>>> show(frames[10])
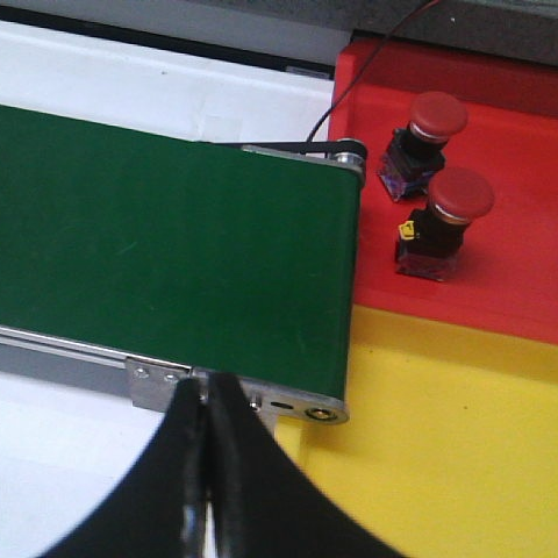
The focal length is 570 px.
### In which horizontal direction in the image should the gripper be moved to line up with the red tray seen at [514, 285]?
right

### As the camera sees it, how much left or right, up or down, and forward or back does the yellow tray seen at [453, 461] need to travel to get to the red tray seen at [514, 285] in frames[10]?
0.071 m to the right, 0.100 m up and 0.065 m forward

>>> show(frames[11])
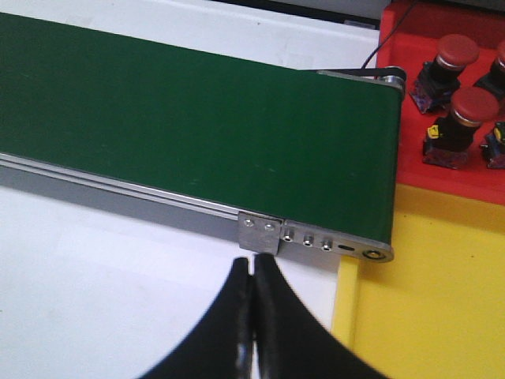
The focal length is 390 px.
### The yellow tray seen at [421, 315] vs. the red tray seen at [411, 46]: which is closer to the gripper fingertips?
the yellow tray

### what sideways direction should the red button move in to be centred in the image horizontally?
left

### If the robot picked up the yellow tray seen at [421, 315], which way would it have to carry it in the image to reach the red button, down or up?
up

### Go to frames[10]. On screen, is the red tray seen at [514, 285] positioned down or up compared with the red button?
down

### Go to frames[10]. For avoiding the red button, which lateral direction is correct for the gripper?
left

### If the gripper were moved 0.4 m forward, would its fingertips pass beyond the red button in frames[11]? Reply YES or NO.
YES

